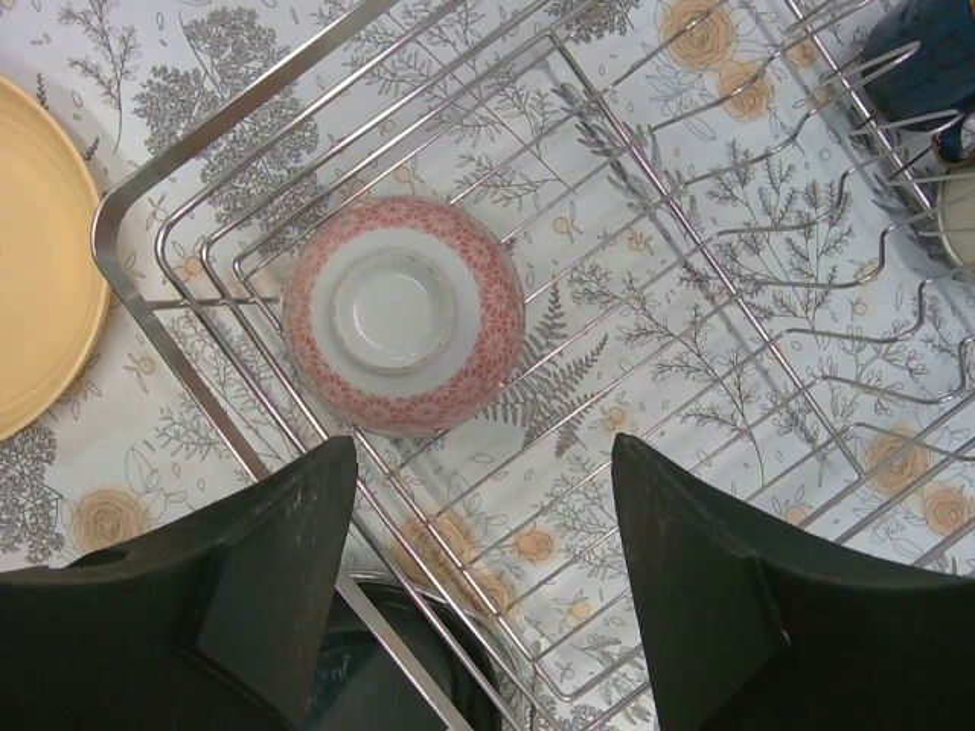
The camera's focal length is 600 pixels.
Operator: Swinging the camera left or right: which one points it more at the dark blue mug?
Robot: right
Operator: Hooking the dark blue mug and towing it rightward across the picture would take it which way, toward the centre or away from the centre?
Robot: away from the centre
